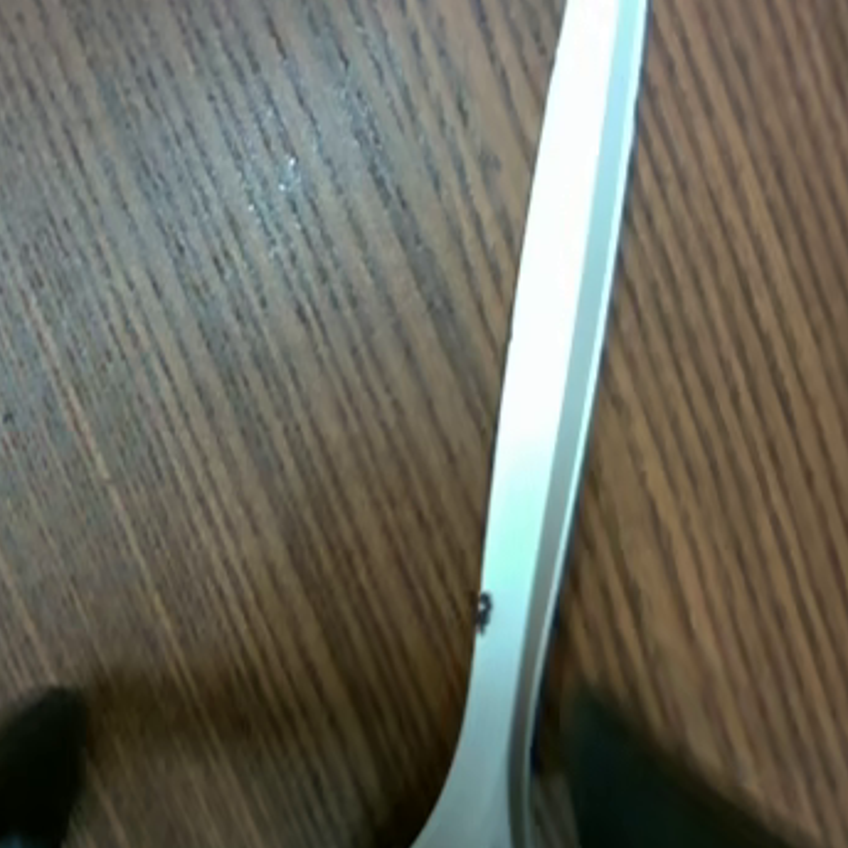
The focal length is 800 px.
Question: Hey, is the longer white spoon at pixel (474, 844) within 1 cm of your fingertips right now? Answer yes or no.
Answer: No.

